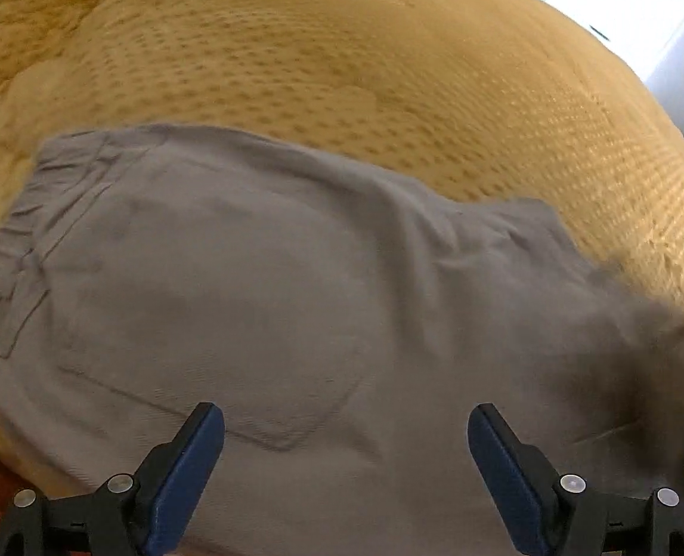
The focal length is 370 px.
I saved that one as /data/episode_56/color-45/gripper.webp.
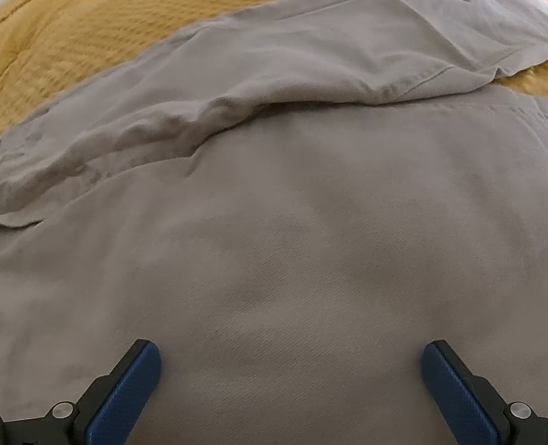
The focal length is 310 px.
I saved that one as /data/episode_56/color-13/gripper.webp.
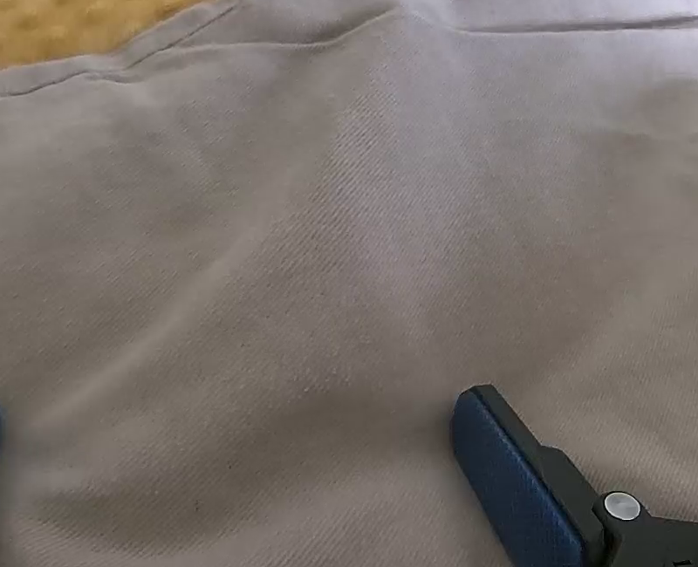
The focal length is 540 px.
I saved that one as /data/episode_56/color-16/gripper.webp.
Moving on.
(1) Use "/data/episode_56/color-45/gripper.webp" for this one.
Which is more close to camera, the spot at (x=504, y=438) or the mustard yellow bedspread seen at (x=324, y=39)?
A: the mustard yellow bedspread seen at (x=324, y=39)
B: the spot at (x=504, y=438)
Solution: B: the spot at (x=504, y=438)
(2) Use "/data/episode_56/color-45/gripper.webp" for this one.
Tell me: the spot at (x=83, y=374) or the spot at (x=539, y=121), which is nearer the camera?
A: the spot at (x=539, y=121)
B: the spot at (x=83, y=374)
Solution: B: the spot at (x=83, y=374)
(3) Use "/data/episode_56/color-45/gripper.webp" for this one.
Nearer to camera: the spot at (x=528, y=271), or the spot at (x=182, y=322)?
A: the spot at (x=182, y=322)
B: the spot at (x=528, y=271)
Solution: A: the spot at (x=182, y=322)
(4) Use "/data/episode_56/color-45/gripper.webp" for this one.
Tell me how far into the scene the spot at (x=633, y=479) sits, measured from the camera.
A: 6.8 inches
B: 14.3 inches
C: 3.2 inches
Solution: A: 6.8 inches
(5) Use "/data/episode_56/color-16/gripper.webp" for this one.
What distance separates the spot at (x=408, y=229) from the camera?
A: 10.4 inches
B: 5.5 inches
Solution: B: 5.5 inches
